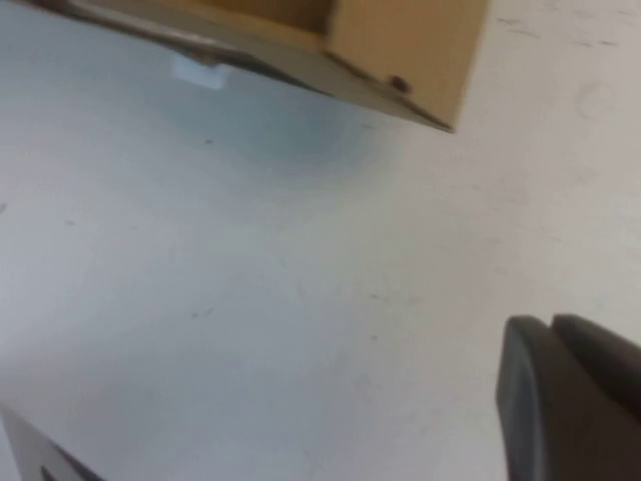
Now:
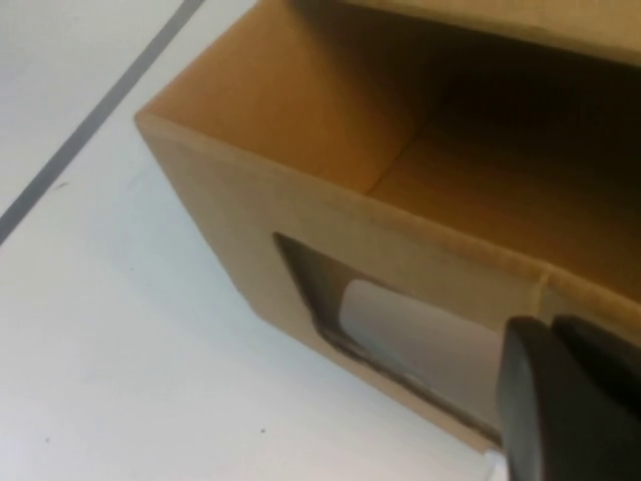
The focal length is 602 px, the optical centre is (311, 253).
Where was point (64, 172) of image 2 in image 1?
out of view
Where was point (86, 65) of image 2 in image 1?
out of view
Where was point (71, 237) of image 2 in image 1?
out of view
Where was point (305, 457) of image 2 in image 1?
out of view
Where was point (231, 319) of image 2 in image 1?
out of view
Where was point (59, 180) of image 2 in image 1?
out of view
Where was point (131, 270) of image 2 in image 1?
out of view
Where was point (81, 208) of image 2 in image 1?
out of view
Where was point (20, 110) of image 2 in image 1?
out of view
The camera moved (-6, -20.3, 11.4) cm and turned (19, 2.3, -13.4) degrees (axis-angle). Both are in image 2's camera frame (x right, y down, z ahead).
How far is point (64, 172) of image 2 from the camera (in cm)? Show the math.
Same point in image 1: out of view, so can't triangulate
Depth ≈ 67.4 cm
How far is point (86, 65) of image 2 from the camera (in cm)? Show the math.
Same point in image 1: out of view, so can't triangulate
Depth ≈ 80.7 cm
